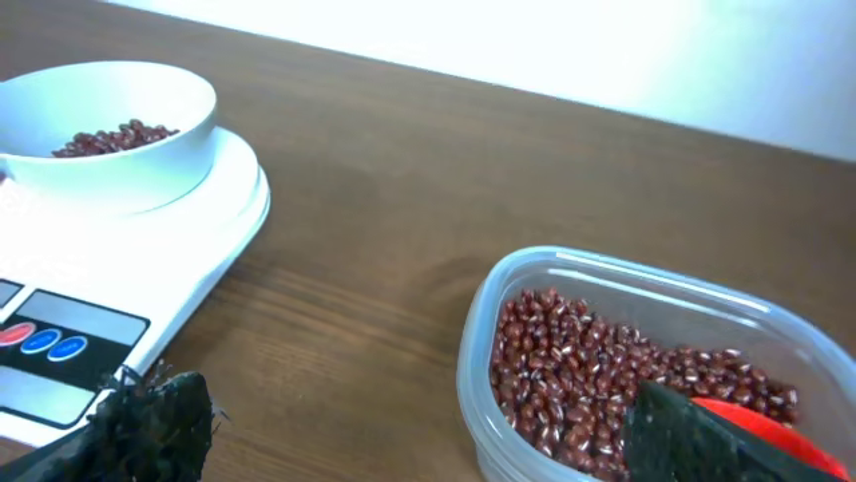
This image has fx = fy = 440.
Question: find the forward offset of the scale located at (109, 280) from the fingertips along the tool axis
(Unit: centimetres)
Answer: 12.7

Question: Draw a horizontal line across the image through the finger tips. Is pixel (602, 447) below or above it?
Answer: below

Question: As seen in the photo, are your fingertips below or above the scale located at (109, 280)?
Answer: below

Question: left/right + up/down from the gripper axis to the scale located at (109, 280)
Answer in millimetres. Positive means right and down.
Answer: [-169, 44]

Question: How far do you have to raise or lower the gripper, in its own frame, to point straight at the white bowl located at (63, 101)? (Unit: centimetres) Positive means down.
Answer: -3.8

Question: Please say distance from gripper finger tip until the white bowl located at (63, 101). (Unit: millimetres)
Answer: 313

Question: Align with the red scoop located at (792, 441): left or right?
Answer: right

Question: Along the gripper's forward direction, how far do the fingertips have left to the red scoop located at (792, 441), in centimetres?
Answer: 5.1

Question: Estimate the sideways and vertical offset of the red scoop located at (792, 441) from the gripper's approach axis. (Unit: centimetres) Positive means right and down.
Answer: [14.5, 7.1]

